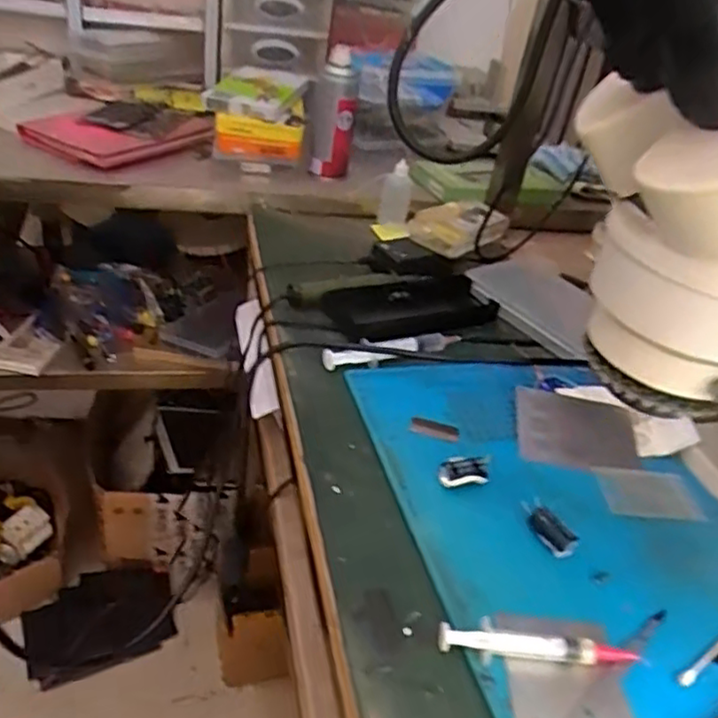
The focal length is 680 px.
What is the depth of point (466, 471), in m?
0.485
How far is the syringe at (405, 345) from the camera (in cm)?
61.3
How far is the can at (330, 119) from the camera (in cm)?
84.1
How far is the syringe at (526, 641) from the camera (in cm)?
39.0
